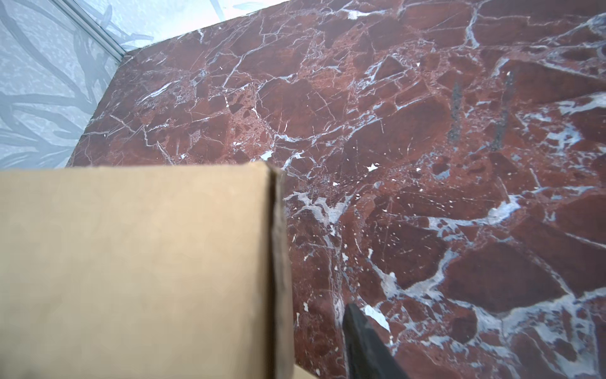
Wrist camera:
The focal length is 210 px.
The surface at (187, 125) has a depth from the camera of 42.4 cm.
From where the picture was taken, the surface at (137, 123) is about 48.5 cm away.
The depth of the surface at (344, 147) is 29.7 cm.
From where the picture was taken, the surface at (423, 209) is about 23.8 cm away.
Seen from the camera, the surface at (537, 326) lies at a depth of 17.9 cm.
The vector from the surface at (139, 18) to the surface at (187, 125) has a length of 41.8 cm.
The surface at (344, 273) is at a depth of 23.9 cm.
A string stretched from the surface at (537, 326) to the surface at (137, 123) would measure 68.6 cm.
